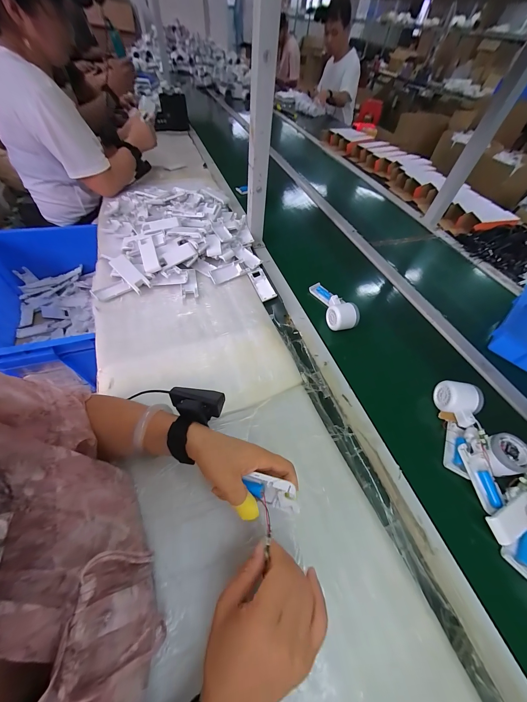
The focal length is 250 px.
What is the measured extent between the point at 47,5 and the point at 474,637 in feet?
4.556

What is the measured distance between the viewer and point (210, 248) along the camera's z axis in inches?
25.07

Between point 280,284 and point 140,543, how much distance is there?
1.902 ft

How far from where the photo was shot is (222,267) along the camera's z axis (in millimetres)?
639

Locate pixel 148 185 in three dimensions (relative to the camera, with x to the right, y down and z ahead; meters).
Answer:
(-0.402, -0.577, 0.870)

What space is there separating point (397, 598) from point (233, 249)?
0.723 m

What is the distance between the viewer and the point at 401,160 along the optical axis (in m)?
1.257

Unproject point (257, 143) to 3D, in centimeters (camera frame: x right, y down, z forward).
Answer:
(-1.5, -48.4, 57.9)

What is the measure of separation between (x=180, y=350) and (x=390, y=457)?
425 millimetres

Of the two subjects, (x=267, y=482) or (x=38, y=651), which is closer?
(x=38, y=651)

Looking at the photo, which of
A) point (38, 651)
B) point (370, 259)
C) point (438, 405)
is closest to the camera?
point (38, 651)

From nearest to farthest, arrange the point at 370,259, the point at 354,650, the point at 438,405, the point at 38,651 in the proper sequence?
the point at 38,651 < the point at 354,650 < the point at 438,405 < the point at 370,259

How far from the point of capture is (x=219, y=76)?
1.932 metres

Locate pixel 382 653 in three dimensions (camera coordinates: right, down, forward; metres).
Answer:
(0.132, 0.334, 0.275)

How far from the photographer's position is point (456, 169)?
0.810 meters

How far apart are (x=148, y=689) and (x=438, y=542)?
381 mm

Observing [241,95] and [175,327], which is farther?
[241,95]

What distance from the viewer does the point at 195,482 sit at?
1.193 feet

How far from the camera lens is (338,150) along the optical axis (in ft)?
4.567

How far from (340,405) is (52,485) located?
410 millimetres

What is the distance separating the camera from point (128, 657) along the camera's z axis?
8.65 inches

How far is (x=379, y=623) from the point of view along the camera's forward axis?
0.288 metres

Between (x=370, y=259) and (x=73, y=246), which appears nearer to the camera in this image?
(x=370, y=259)
